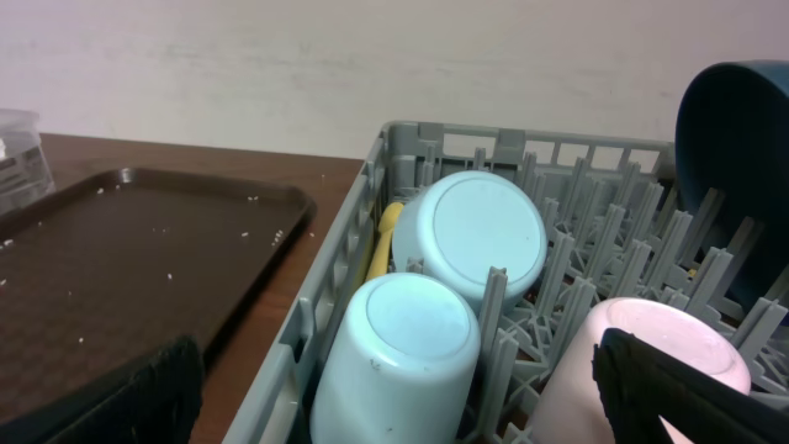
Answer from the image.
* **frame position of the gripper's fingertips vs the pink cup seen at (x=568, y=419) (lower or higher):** Higher.
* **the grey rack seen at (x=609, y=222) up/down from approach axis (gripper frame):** Down by 79 mm.
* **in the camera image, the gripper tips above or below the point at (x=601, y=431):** Above.
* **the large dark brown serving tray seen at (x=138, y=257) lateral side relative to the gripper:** Left.
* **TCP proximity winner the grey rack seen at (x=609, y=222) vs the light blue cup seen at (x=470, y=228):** The light blue cup.
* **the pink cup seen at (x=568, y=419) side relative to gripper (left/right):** Right.
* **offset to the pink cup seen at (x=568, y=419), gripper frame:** Right by 78 mm, then down by 81 mm, then forward by 51 mm.
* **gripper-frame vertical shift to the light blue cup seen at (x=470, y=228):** Down by 52 mm.
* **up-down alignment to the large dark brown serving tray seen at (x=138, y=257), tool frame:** Down by 125 mm.
